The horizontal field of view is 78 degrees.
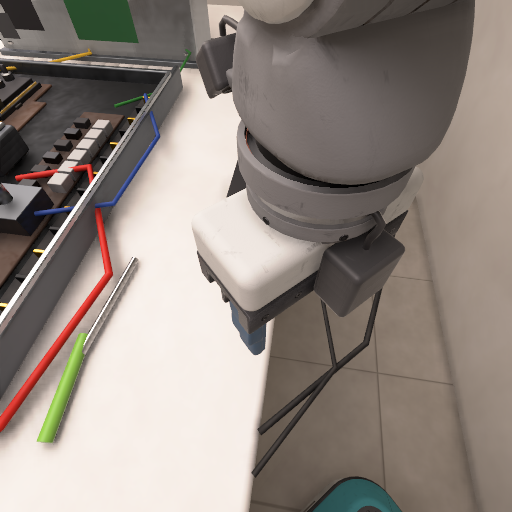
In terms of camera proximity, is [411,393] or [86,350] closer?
[86,350]

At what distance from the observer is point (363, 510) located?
74.4 centimetres

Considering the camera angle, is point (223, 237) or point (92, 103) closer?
point (223, 237)

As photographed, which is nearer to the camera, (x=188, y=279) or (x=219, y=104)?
(x=188, y=279)

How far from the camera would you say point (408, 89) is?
8.3cm

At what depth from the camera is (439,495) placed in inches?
38.38

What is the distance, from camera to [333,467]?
3.340ft

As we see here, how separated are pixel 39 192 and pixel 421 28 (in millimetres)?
723

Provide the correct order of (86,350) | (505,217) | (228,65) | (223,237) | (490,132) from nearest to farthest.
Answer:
(223,237)
(228,65)
(86,350)
(505,217)
(490,132)

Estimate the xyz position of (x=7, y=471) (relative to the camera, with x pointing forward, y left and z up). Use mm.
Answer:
(418, 328, -284)

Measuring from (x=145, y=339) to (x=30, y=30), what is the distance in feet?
4.02

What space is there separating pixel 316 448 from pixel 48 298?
37.04 inches

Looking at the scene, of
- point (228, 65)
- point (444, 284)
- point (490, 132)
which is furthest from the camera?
point (444, 284)

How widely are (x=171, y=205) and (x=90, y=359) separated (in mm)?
350

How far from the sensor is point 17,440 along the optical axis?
439mm

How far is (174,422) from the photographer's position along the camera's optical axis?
451mm

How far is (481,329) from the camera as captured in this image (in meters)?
1.04

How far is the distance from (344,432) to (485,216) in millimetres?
886

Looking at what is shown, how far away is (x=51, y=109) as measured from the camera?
90.8cm

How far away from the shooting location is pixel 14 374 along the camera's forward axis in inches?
19.13

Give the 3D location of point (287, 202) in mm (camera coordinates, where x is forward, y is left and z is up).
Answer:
(111, -11, 19)

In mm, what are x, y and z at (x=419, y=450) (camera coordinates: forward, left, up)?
(1044, -538, -640)

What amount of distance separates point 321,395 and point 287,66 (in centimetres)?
122.3
